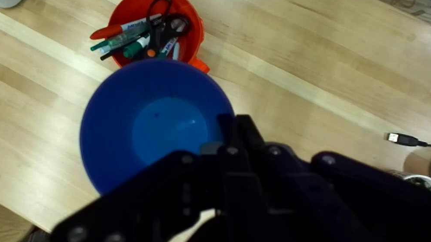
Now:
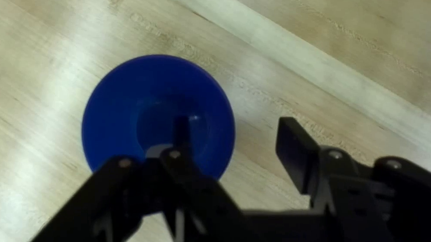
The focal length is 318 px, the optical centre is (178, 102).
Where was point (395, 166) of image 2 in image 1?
on the gripper
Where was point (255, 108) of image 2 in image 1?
hidden
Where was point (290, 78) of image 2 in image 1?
hidden
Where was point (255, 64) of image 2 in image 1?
hidden
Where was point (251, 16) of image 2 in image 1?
hidden
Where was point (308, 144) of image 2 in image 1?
on the gripper
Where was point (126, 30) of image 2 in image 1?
hidden
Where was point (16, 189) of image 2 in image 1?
hidden
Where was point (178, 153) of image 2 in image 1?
on the gripper
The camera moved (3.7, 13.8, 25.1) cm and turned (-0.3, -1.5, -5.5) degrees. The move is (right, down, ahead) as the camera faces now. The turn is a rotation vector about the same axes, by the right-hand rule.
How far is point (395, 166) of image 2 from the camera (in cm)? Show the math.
In image 1: it moves with the camera, so can't triangulate
Depth by eye ≈ 11.5 cm
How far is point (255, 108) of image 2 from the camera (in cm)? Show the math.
In image 1: hidden, so can't triangulate
Depth by eye ≈ 26.2 cm
